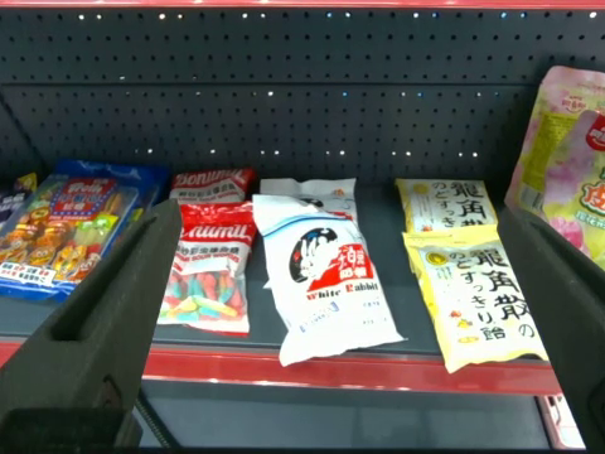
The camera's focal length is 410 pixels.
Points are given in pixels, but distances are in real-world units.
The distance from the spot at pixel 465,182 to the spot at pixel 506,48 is 19.5 cm.
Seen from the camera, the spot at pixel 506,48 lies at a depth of 49.0 cm.
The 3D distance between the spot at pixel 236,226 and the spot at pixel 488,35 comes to 38.2 cm.
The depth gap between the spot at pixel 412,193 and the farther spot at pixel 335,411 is 13.0 cm.
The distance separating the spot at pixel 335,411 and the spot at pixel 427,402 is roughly 16.7 cm.
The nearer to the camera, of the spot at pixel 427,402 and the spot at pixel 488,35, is the spot at pixel 488,35.
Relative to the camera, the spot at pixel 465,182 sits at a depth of 62.0 cm.
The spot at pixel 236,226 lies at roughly 54.7 cm from the camera.
